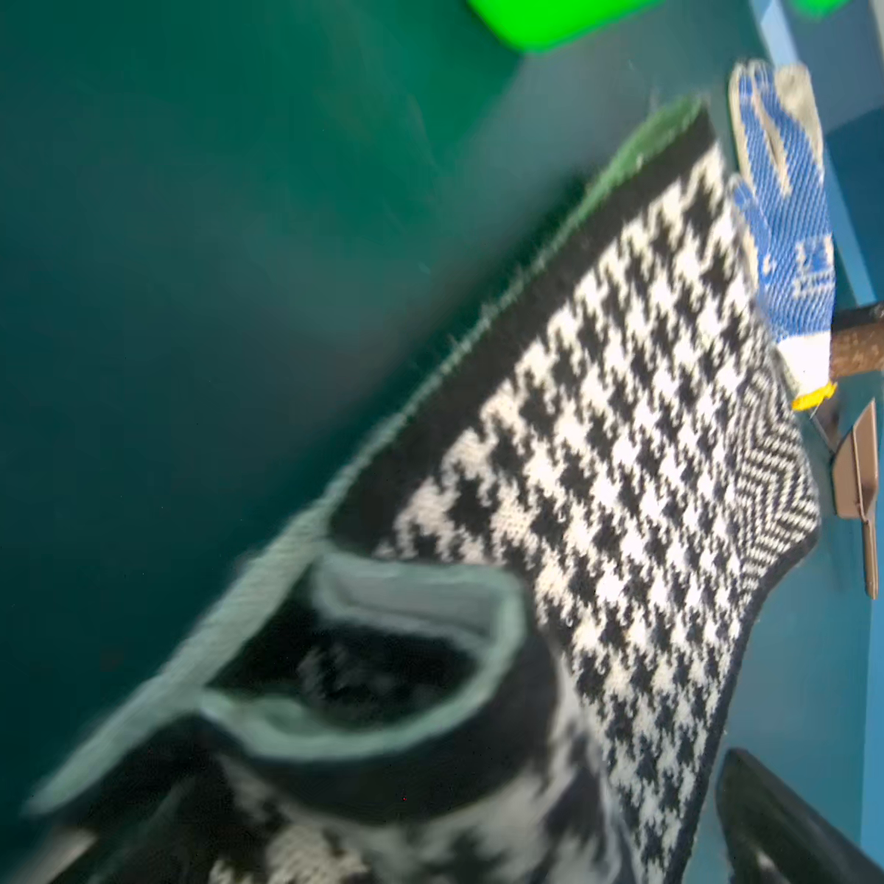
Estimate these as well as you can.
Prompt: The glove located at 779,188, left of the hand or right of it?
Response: right

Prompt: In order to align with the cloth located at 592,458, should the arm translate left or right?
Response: right

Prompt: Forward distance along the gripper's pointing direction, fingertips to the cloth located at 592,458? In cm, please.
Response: 9.6 centimeters

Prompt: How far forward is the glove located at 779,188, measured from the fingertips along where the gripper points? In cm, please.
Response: 29.9 centimeters

